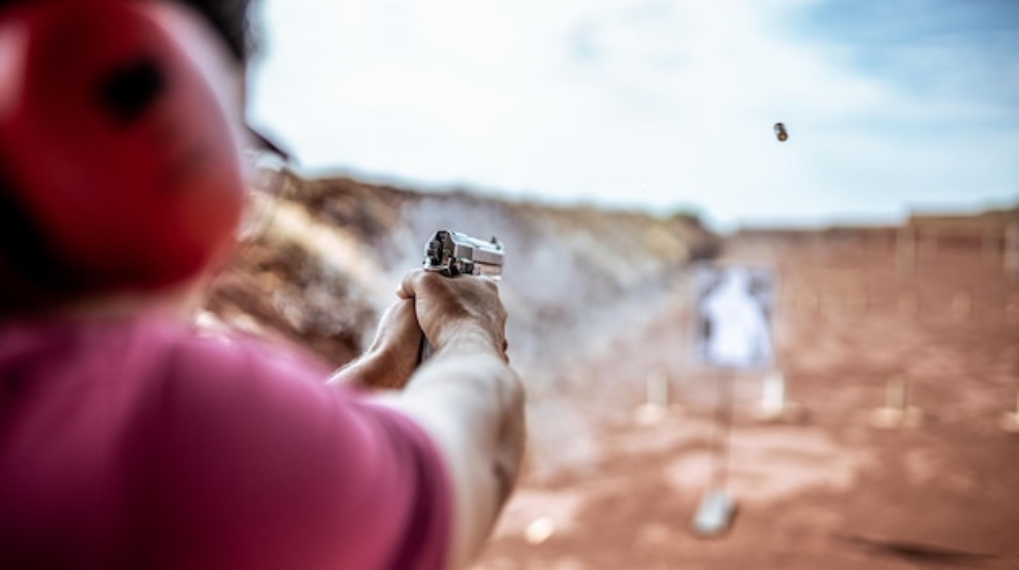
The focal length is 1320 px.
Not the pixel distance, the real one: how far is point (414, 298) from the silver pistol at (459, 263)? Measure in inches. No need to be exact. Approx. 2 in
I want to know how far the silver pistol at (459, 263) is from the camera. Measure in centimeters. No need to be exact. Approx. 125 cm
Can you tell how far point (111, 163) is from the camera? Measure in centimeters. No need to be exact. Approx. 80 cm
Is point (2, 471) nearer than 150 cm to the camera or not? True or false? True
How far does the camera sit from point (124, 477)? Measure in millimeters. Approx. 786 mm
